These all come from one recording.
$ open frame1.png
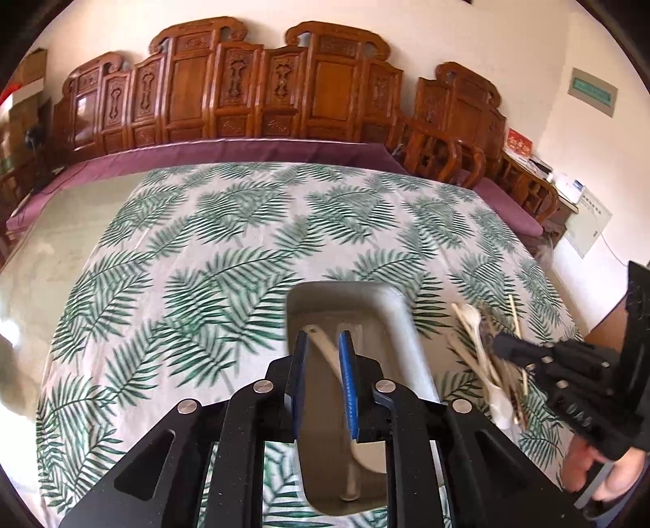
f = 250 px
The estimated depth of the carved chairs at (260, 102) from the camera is 0.93 m.
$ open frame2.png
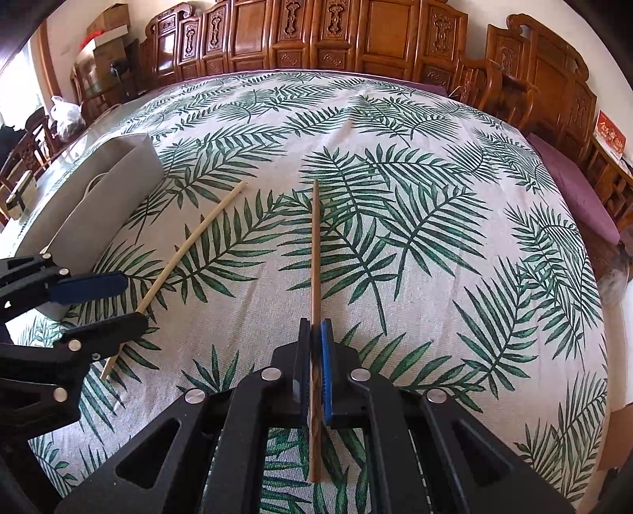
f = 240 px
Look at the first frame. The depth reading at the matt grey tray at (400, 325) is 0.25 m.
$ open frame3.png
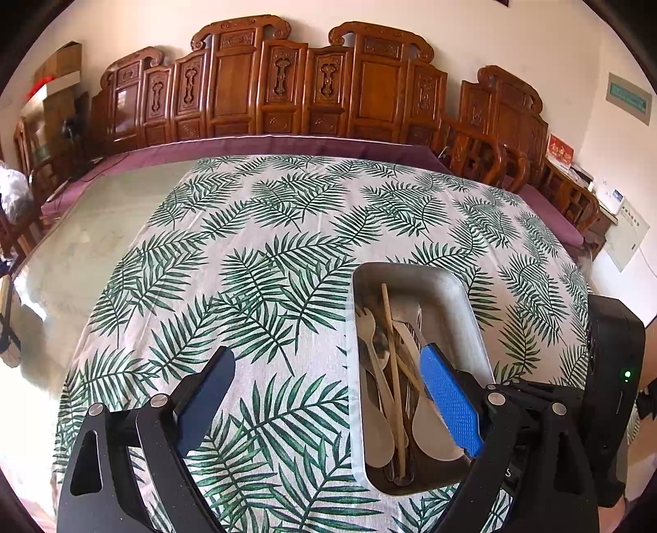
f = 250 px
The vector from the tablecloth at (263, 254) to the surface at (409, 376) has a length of 0.23 m.
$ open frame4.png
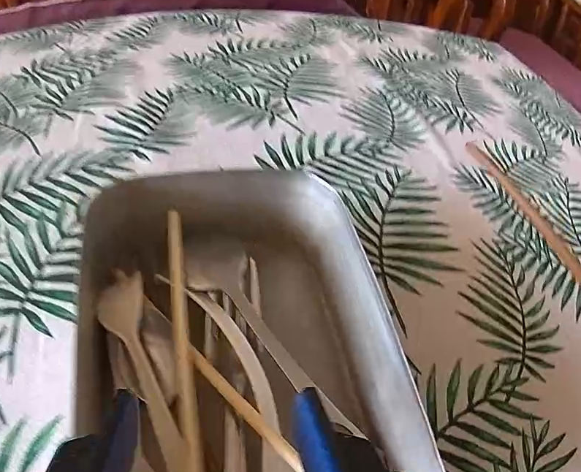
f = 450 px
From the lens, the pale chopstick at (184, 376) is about 0.18 m away.
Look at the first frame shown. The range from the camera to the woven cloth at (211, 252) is 0.33 m.
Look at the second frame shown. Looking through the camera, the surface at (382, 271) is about 0.15 m away.
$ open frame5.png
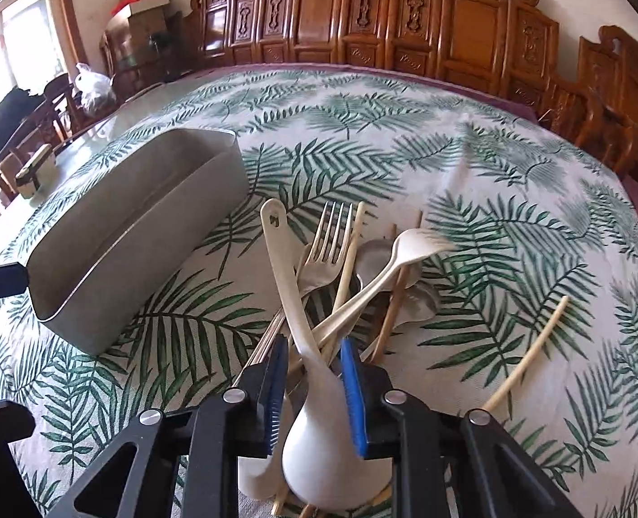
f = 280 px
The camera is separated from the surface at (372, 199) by 0.22 m.
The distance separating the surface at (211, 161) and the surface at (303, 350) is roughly 0.14 m.
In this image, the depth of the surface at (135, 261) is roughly 0.15 m.
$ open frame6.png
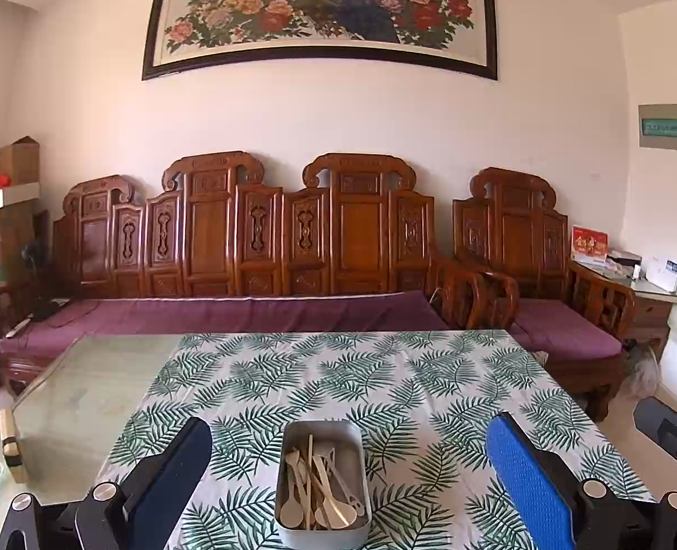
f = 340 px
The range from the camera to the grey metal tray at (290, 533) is 0.32 m.
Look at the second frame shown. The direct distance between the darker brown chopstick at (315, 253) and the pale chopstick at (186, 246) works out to 0.10 m.
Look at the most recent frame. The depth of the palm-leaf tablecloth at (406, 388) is 0.70 m.
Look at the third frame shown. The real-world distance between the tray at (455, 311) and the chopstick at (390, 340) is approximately 0.09 m.
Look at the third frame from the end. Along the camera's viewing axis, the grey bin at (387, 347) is 0.17 m out.
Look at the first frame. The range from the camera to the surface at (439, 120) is 1.09 m.
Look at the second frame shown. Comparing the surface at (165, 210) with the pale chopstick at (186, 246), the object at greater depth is the surface at (165, 210).
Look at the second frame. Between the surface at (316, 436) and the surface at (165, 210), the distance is 0.21 m.
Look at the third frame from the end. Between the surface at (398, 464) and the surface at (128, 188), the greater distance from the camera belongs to the surface at (128, 188).
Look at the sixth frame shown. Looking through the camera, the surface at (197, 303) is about 1.44 m away.
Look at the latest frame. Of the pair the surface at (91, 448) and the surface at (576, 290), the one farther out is the surface at (576, 290).
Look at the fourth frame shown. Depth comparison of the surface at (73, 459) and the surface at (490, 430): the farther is the surface at (490, 430).
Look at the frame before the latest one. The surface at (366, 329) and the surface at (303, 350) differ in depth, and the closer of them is the surface at (303, 350).
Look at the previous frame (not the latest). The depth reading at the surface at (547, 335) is 0.13 m.
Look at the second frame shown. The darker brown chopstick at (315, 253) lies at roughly 0.16 m from the camera.
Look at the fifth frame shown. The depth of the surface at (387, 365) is 0.14 m.
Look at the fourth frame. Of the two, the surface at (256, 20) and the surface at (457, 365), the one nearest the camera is the surface at (457, 365).
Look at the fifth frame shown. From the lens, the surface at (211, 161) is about 0.18 m away.
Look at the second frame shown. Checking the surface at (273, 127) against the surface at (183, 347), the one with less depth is the surface at (183, 347).
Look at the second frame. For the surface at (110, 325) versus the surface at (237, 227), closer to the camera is the surface at (110, 325).
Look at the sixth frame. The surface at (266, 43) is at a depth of 1.38 m.
